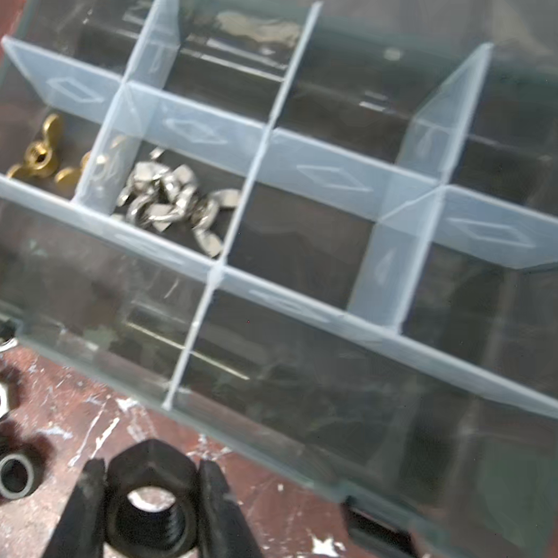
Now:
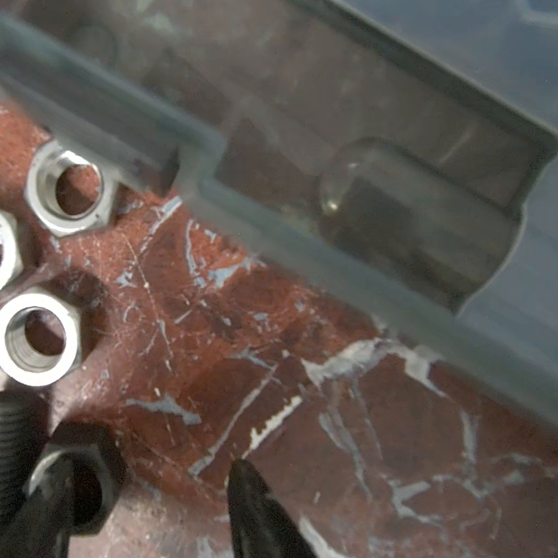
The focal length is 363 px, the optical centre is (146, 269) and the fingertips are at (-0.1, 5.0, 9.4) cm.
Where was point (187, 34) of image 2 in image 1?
[50, 255]
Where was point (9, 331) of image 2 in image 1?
out of view
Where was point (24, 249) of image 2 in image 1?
out of view
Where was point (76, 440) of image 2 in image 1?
[14, 452]
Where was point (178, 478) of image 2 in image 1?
[63, 469]
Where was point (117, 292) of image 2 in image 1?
[29, 375]
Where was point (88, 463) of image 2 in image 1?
[22, 464]
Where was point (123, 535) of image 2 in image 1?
[38, 504]
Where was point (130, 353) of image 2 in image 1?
[36, 405]
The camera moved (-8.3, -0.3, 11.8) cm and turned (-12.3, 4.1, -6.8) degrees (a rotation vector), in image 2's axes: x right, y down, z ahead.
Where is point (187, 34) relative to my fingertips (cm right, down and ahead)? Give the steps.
Same point in image 1: (50, 255)
Lens distortion: small
Corrected for the turn = (50, 255) rotated by (12.3, -4.1, 6.8) degrees = (25, 160)
Disparity in x = 25 − 187 = -162 px
Pixels from centre = 25 − 146 = -121 px
Depth = (focal length × move right − pixels from centre × move ahead) / disparity = (363 × (-8.3) − (-121) × 11.8) / (-162) = (-3012.9 − (-1427.8)) / (-162) = -1585.1 / (-162) = 9.8 cm
Right of the camera ≈ 1.1 cm
Down from the camera ≈ -5.9 cm
Offset = (right, down, depth) − fingertips = (1.1, -5.9, 9.8) − (-0.1, 5.0, 9.4) = (1.2, -10.9, 0.4) cm
Between the fingers? no
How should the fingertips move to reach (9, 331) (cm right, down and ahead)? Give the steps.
Same point in image 1: out of view, so can't triangulate
Depth by eye ≈ 9.7 cm
Right of the camera ≈ -3.7 cm
Down from the camera ≈ 1.5 cm
Offset = (right, down, depth) − fingertips = (-3.7, 1.5, 9.7) − (-0.1, 5.0, 9.4) = (-3.6, -3.5, 0.3) cm
Between the fingers? no
